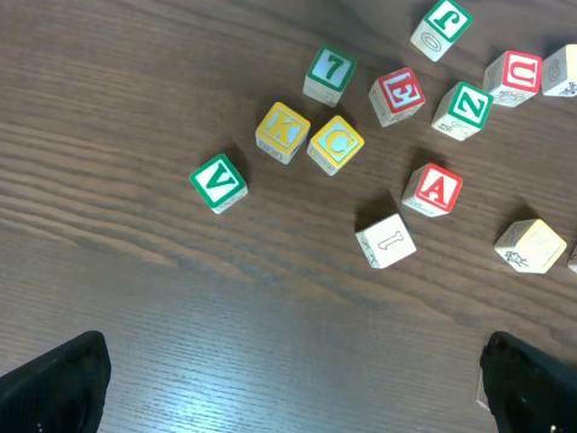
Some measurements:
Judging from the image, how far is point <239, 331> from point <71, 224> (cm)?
Roughly 15.1 cm in a straight line.

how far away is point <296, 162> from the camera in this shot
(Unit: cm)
31.1 cm from the camera.

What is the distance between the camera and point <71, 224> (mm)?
It's roughly 296 mm from the lens.

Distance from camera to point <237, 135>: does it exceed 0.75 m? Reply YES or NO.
NO

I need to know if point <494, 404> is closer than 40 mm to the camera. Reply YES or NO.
NO

